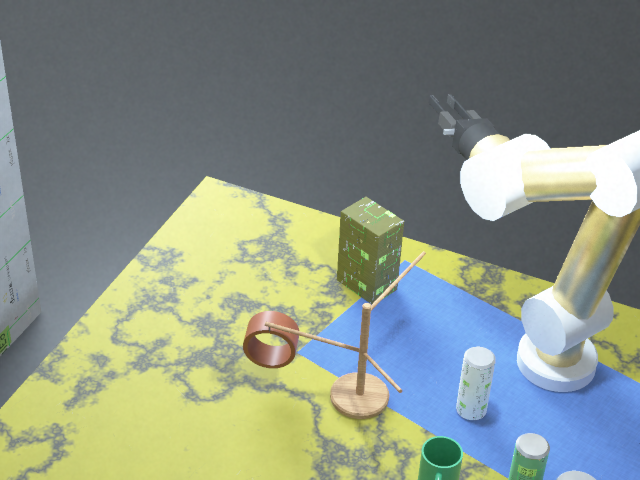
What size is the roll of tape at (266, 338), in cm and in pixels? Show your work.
Real size ~ 8.7 cm
Opposite edges: (246, 333), (296, 346)
Size in pixels = sqrt((296 - 246)**2 + (346 - 333)**2) = 52 px
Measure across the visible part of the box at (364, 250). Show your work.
Real size ~ 11.9 cm
Opposite edges: (338, 249), (400, 252)
Size in pixels = sqrt((400 - 338)**2 + (252 - 249)**2) = 62 px
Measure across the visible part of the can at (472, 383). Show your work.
Real size ~ 5.0 cm
Opposite edges: (460, 381), (490, 386)
Size in pixels = sqrt((490 - 460)**2 + (386 - 381)**2) = 30 px
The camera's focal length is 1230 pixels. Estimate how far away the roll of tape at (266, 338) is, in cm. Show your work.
Depth = focal length * real size / size in pixels = 1230 * 8.7 / 52 = 205.8 cm
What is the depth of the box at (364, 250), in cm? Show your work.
Depth = focal length * real size / size in pixels = 1230 * 11.9 / 62 = 236.1 cm
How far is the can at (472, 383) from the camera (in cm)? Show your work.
Depth = focal length * real size / size in pixels = 1230 * 5.0 / 30 = 205.0 cm
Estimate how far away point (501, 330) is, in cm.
229.7
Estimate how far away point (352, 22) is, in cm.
442.3
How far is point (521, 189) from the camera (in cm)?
194.3
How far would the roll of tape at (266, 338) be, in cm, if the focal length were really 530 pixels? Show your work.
Depth = focal length * real size / size in pixels = 530 * 8.7 / 52 = 88.7 cm
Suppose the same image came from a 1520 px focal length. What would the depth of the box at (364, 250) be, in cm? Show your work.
Depth = focal length * real size / size in pixels = 1520 * 11.9 / 62 = 291.7 cm
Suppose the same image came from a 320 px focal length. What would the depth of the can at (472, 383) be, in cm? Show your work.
Depth = focal length * real size / size in pixels = 320 * 5.0 / 30 = 53.3 cm
